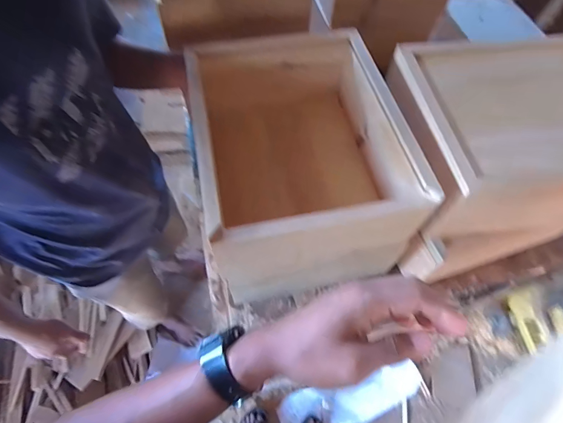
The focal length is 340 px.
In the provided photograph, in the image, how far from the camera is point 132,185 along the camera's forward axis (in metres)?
0.620

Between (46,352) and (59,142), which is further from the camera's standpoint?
(46,352)

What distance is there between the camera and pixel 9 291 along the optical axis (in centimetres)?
140.7

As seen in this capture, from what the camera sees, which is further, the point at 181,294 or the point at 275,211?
the point at 181,294

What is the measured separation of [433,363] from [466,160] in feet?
3.709

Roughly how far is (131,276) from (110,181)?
0.889ft

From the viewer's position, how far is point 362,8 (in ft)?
2.633

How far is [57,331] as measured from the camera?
691mm

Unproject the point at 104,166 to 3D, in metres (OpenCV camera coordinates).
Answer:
(-0.286, -0.072, 0.550)

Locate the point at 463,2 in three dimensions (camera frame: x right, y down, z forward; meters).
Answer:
(0.601, -0.691, 1.126)

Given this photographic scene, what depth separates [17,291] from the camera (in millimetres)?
1385

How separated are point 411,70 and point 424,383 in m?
1.182

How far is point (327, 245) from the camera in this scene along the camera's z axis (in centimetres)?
51.4

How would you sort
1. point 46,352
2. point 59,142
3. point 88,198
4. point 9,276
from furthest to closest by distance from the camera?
point 9,276
point 46,352
point 88,198
point 59,142

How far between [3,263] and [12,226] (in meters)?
1.040

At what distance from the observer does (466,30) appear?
3.506 ft

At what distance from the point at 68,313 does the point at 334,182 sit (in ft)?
4.048

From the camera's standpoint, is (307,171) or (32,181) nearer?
(32,181)

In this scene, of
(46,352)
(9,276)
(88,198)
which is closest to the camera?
(88,198)

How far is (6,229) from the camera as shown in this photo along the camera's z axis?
527 millimetres

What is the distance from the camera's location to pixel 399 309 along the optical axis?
9.87 inches

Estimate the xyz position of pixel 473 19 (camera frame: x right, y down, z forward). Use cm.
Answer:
(61.4, -61.4, 108.8)

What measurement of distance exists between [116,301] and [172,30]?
59.1 cm
